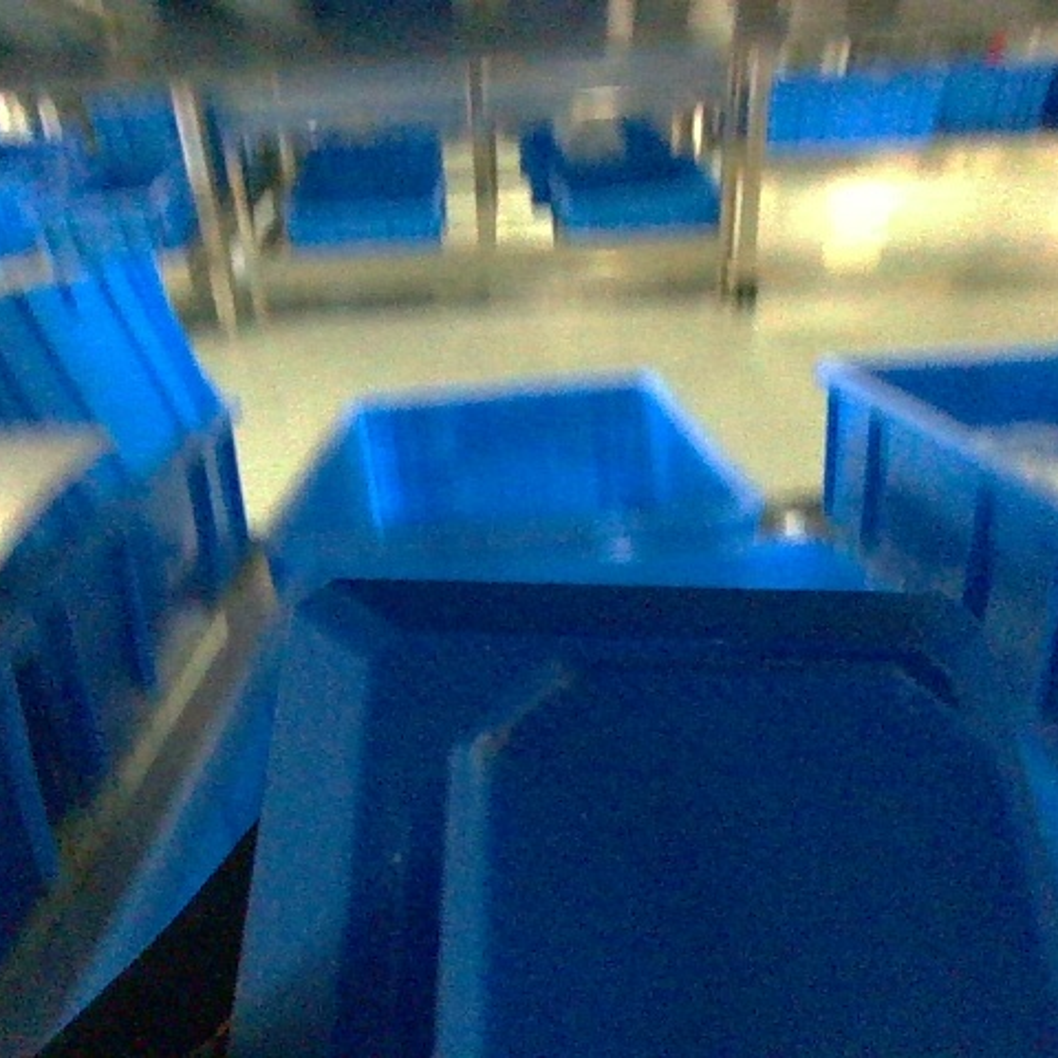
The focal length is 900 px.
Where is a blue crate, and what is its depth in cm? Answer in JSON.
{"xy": [594, 472], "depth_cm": 92.5}
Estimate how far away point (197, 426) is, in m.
0.784
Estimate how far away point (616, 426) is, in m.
0.908
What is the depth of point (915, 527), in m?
0.748
